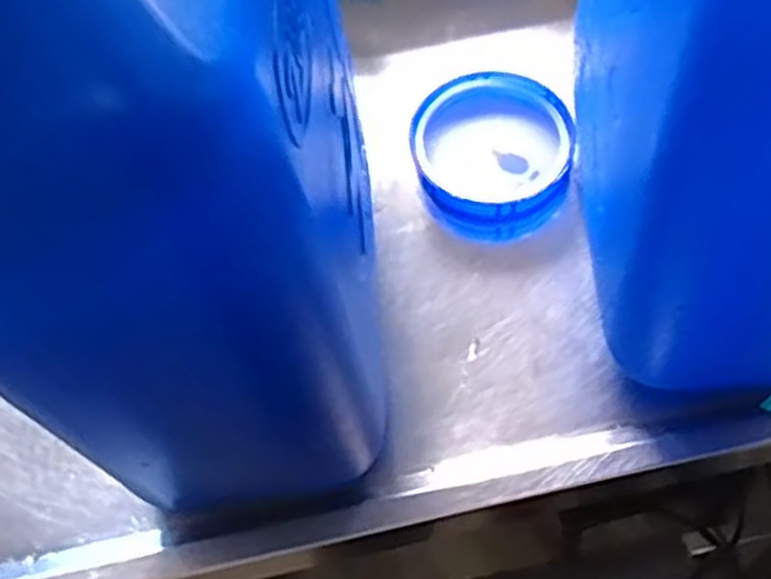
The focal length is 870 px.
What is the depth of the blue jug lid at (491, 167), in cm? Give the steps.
Edges: (491, 72), (491, 242)
Actual span ≈ 13.2 cm
Span in pixels = 242 - 72 = 170 px
Distance = focal length × actual span / span in pixels = 870 × 13.2 / 170 = 67.6 cm
